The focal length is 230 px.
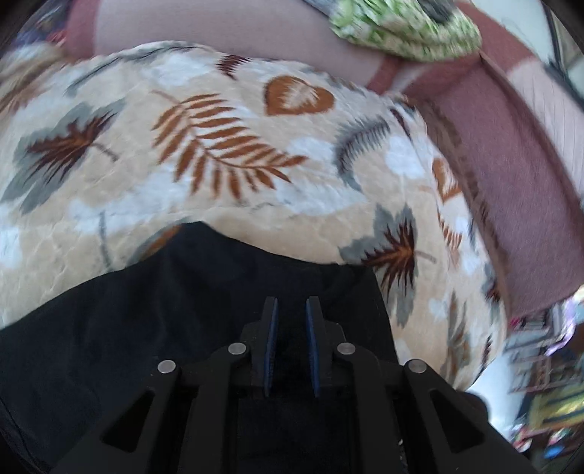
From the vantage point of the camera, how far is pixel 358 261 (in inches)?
8.85

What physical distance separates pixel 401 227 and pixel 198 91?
1.004ft

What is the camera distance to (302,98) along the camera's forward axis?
1.013ft

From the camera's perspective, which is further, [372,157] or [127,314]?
[372,157]

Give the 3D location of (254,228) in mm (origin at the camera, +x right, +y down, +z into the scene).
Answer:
(-31, -7, 187)

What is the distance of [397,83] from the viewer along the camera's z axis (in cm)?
51.0

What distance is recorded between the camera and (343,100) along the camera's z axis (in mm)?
366

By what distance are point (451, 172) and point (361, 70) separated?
0.321 m

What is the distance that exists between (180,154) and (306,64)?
0.379 m

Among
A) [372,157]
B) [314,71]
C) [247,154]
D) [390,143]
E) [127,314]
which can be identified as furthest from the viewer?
[314,71]

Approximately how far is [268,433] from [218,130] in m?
0.263

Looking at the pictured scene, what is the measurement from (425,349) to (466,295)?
160mm

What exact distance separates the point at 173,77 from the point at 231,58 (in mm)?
137

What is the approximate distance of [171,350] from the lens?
0.106 meters

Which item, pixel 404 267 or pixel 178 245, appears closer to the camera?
pixel 178 245

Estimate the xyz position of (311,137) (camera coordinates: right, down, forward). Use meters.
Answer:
(0.024, -0.125, 0.272)

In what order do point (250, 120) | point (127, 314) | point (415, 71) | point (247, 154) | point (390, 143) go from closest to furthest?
point (127, 314)
point (247, 154)
point (250, 120)
point (390, 143)
point (415, 71)

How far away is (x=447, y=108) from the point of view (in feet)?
1.656

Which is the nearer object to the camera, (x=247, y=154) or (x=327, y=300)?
(x=327, y=300)

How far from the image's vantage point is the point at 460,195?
16.33 inches

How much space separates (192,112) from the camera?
0.208 m

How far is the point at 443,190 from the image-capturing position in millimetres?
396

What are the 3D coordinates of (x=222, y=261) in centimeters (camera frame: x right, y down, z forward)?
(-4.5, 1.6, 14.5)
